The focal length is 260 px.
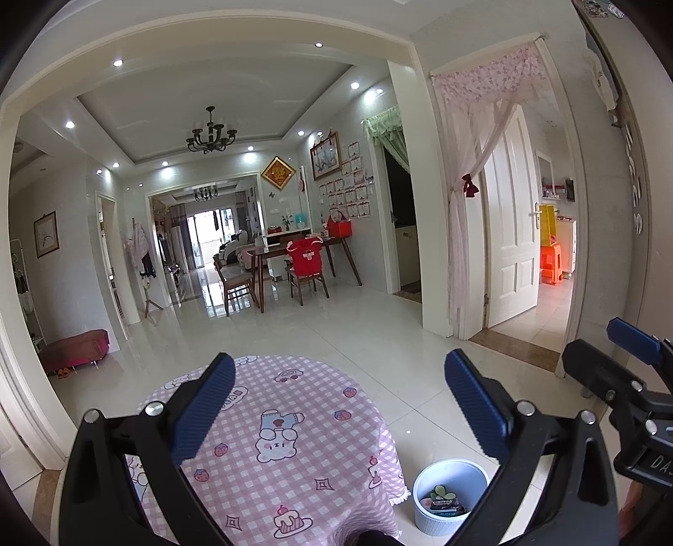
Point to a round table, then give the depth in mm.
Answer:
(290, 441), 352 mm

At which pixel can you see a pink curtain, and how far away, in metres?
(459, 238), 1.560 metres

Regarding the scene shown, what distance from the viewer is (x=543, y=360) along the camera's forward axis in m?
1.243

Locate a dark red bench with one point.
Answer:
[76,349]

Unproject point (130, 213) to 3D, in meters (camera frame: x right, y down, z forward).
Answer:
(-3.449, -1.129, 3.147)

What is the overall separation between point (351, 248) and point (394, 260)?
0.744 meters

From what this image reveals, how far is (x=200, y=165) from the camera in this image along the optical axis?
3626 mm

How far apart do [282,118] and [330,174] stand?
1.113m

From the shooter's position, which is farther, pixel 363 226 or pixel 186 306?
pixel 186 306

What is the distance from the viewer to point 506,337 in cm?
163.3

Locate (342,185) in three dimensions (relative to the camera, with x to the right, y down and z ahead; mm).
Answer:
(48, -1283, 3307)

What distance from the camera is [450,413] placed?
110.3 centimetres

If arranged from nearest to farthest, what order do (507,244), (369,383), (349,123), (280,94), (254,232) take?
(369,383), (507,244), (280,94), (349,123), (254,232)

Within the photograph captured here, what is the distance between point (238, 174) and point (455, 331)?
408.1cm

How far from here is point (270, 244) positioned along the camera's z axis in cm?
426.0

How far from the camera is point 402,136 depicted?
84.25 inches

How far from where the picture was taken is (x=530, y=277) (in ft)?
6.152

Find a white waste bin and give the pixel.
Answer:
[448, 496]

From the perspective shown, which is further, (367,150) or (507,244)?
(367,150)

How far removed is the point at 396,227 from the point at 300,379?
2693 millimetres

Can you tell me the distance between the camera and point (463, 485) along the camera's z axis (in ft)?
1.947
